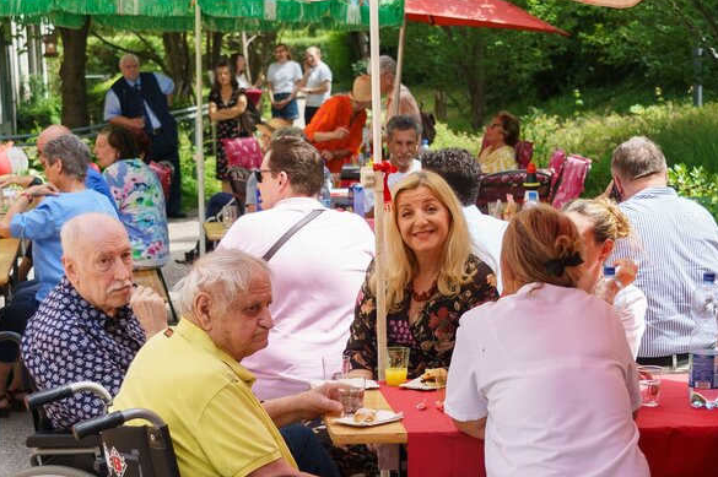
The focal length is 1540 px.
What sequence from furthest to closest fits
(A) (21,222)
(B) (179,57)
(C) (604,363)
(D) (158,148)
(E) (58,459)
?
1. (B) (179,57)
2. (D) (158,148)
3. (A) (21,222)
4. (E) (58,459)
5. (C) (604,363)

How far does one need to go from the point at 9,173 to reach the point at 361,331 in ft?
18.6

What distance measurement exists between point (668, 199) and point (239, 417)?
297 centimetres

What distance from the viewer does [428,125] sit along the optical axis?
14.6 m

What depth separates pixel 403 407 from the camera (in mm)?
4538

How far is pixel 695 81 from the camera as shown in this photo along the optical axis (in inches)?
885

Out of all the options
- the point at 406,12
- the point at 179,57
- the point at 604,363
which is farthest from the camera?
the point at 179,57

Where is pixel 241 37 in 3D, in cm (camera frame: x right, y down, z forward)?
(-214, -366, 2842)

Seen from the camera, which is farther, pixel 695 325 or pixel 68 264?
pixel 695 325

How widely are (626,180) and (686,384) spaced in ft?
6.38

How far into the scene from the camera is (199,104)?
8.23 meters

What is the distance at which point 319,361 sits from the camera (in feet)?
18.4

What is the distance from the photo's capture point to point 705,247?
6.22m

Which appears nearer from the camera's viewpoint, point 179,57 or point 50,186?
point 50,186

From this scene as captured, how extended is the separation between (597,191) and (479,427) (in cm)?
1105

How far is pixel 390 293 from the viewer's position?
520 cm

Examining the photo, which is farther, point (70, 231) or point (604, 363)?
point (70, 231)

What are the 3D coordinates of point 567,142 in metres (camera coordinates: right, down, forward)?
(2.76, -1.27, 20.34)

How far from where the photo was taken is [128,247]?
515 centimetres

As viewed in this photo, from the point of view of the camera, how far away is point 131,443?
12.5 feet

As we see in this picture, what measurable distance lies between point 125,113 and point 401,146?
6219 millimetres

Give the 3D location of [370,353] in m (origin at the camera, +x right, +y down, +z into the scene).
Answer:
(0.04, 0.39, 5.21)

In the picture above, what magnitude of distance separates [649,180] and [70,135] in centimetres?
322
